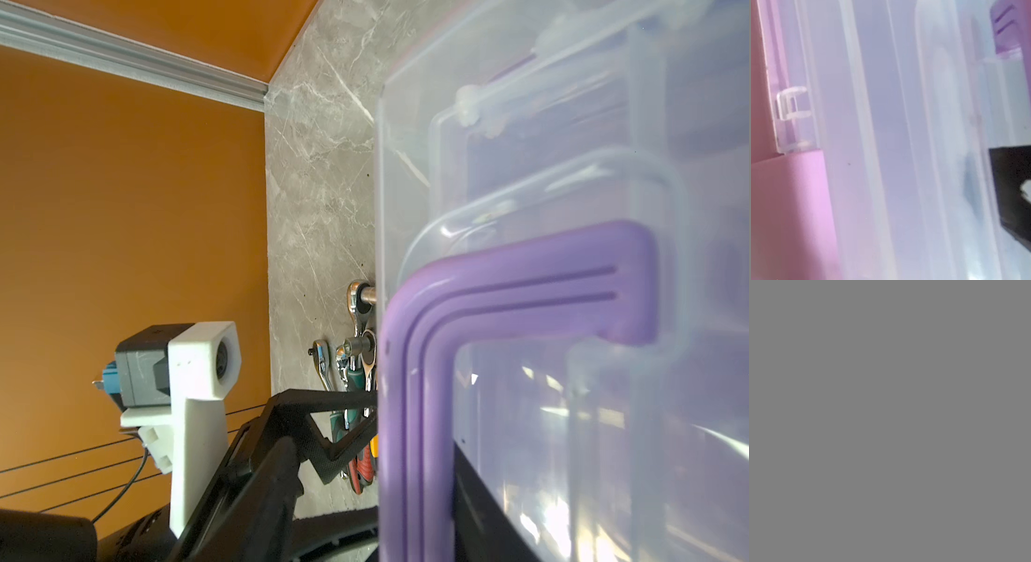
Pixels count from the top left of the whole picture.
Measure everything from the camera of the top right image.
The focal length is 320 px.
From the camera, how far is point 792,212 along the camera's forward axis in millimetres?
110

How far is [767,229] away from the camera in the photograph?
0.120 m

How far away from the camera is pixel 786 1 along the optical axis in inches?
4.70

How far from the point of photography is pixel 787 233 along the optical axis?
112 mm

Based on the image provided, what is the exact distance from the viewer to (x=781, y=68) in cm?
11.4
